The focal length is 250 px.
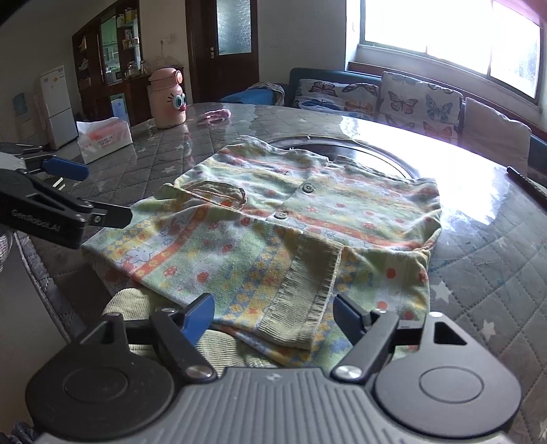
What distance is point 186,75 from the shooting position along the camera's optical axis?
89.88 inches

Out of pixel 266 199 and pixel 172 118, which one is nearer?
pixel 266 199

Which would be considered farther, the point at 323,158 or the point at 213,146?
the point at 213,146

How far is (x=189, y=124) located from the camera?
0.554 m

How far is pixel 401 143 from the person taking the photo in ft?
1.510

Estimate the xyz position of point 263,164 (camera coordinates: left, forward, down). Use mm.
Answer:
(14, 360, -105)

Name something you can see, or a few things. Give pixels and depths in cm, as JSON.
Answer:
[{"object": "pink bottle", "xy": [169, 99], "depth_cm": 50.0}, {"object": "tissue pack", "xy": [104, 137], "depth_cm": 42.0}, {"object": "ribbed sleeve cuff", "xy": [301, 283], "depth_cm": 18.3}]

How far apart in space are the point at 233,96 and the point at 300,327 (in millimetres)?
1628

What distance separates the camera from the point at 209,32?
2.075 metres

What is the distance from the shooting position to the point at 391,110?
1.460 m

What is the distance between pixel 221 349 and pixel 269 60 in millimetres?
2358

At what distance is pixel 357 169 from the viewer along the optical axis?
344 millimetres

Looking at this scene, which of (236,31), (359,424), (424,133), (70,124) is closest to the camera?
(359,424)

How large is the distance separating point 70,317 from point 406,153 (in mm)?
550

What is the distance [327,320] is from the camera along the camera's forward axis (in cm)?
16.2

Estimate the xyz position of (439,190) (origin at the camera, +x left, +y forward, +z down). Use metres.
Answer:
(-0.247, 0.314, -0.068)

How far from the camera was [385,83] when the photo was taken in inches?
55.88

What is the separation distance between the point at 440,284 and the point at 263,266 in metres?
0.160
